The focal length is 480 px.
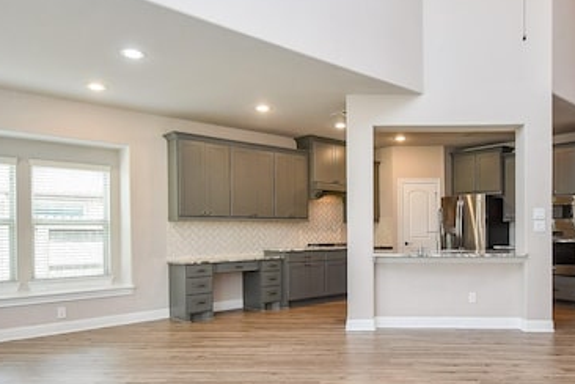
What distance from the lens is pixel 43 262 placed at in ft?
19.7

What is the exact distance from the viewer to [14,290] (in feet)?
18.9

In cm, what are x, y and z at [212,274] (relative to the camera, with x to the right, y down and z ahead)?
(-98, 116, 675)

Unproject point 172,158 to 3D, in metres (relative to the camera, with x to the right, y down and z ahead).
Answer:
(-1.49, -0.43, 6.72)

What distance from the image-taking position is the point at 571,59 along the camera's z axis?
550 centimetres

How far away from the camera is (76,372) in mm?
4144

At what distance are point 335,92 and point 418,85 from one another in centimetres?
92

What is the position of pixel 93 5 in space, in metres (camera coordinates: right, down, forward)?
(-1.26, -1.23, 3.52)

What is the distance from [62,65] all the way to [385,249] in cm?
533

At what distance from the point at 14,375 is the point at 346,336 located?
2968mm

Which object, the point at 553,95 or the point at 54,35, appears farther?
the point at 553,95

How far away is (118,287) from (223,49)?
356cm

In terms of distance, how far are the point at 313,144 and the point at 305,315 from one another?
2780 mm

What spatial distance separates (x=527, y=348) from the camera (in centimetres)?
423

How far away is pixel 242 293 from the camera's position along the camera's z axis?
7355 mm

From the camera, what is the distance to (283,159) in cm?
755

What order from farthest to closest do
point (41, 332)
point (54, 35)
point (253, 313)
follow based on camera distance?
1. point (253, 313)
2. point (41, 332)
3. point (54, 35)

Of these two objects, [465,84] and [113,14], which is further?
[465,84]

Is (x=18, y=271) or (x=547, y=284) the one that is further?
(x=18, y=271)

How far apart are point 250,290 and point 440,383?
420 centimetres

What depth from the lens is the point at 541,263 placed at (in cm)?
493

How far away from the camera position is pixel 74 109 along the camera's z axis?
20.1 ft

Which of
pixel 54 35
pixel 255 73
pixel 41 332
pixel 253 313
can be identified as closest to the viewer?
pixel 54 35
